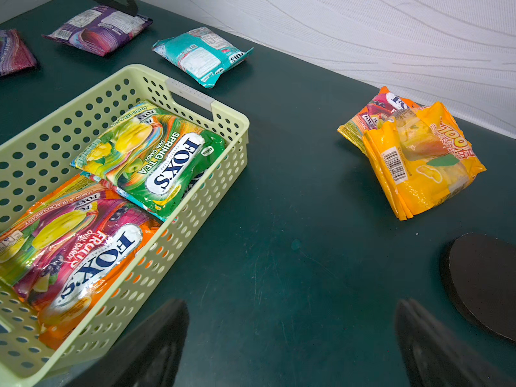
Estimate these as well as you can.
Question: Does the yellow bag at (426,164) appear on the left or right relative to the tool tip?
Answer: right

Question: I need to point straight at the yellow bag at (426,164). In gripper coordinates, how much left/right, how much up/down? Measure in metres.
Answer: right 0.200, down 0.024

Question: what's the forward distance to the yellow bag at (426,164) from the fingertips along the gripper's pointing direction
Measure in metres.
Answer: 0.238

